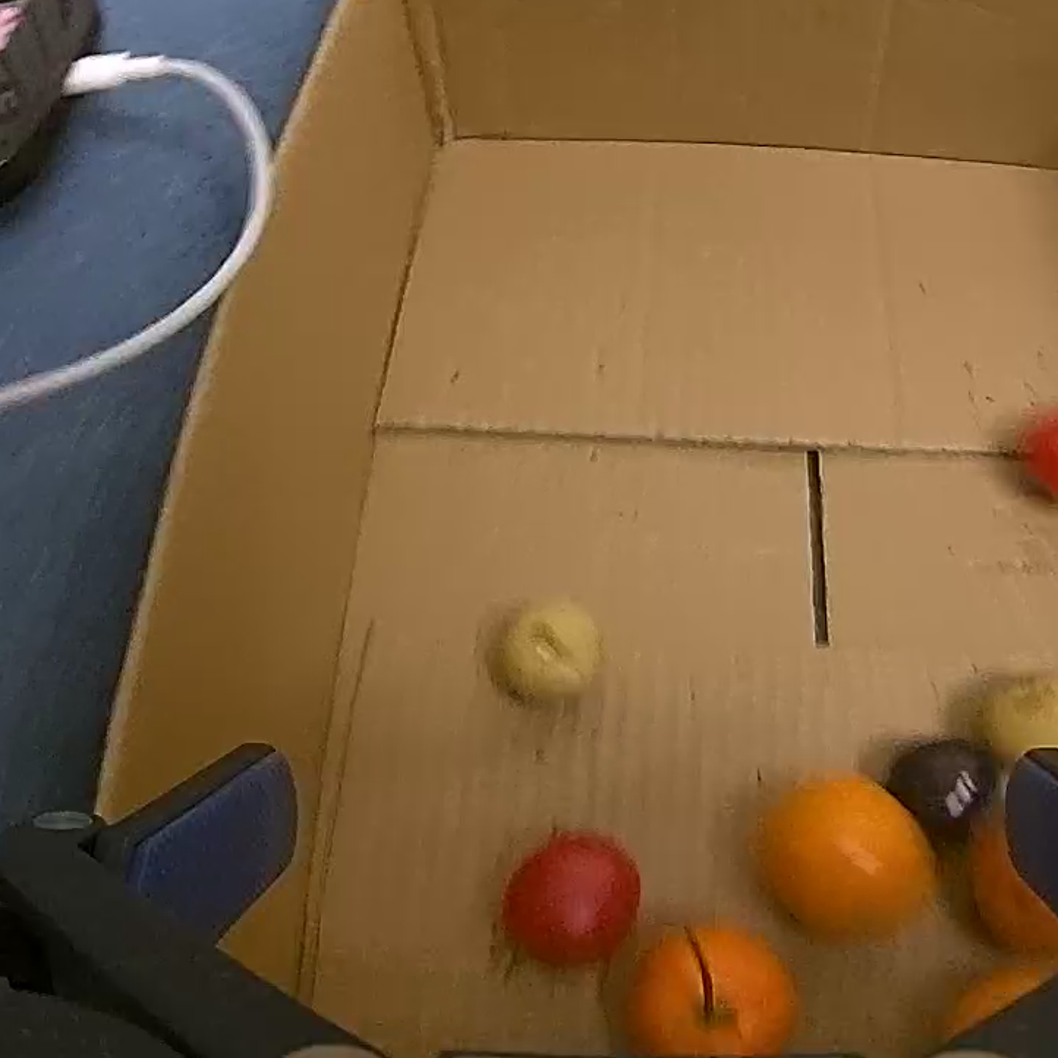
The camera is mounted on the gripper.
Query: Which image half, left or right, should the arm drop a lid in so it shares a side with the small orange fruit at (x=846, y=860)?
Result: Right.
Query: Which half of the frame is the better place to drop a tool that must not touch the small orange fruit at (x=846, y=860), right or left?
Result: Left.
